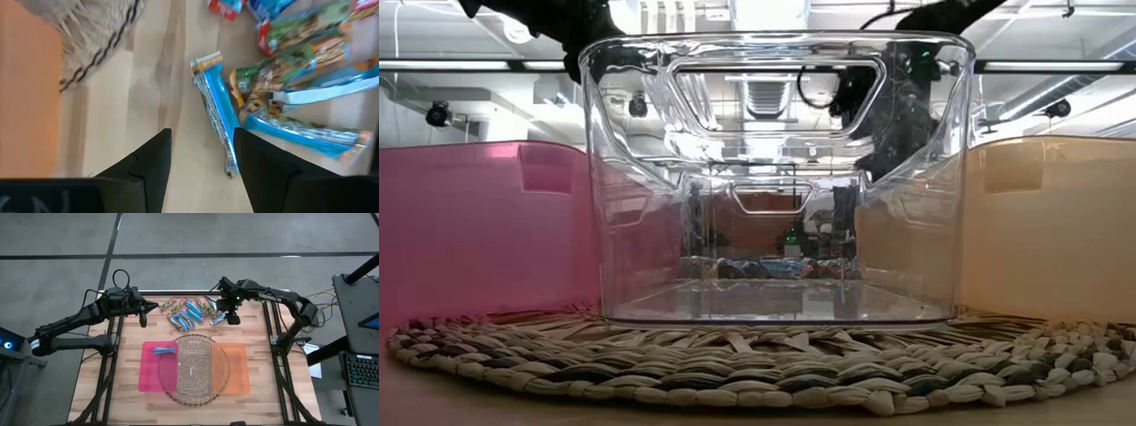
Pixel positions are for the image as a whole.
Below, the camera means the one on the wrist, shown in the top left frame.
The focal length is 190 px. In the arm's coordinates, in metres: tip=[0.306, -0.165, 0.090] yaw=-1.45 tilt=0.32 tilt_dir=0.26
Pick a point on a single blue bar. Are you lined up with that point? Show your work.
Single blue bar: pixel (216, 112)
Going straight down, the gripper lands at: (202, 118)
Gap right in the image ~ 0.013 m
Gap up in the image ~ 0.008 m
Image right, in the arm's axes = (cos(yaw), sin(yaw)) = (cos(-1.45), sin(-1.45)) = (0.121, -0.993)
Image up, in the arm's axes = (-sin(yaw), cos(yaw)) = (0.993, 0.121)
Move = gap right * image right + gap up * image up = 0.013 * (0.121, -0.993) + 0.008 * (0.993, 0.121) = (0.010, -0.012) m
Target = tip + move = (0.306, -0.165) + (0.010, -0.012) = (0.316, -0.177) m
Length of the move = sqrt(0.010**2 + (-0.012)**2) = 0.016 m
Lined up (within 0.02 m)? 0.016 < 0.02, so yes
